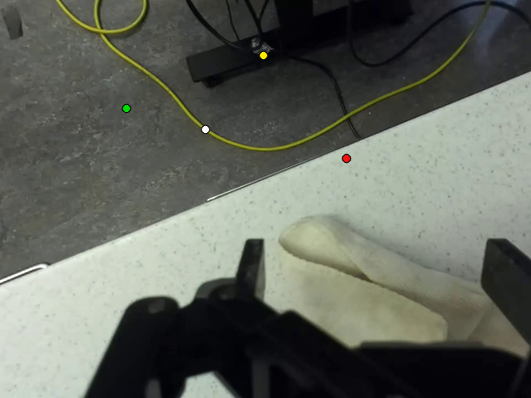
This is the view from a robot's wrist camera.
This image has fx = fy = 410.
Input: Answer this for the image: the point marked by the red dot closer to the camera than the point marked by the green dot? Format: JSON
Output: {"answer": true}
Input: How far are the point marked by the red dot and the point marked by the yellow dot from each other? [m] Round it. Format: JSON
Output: {"answer_m": 0.87}
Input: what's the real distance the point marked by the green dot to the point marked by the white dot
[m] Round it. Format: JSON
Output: {"answer_m": 0.23}
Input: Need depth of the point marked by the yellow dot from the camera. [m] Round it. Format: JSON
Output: {"answer_m": 1.06}
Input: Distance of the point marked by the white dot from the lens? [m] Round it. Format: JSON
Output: {"answer_m": 1.16}
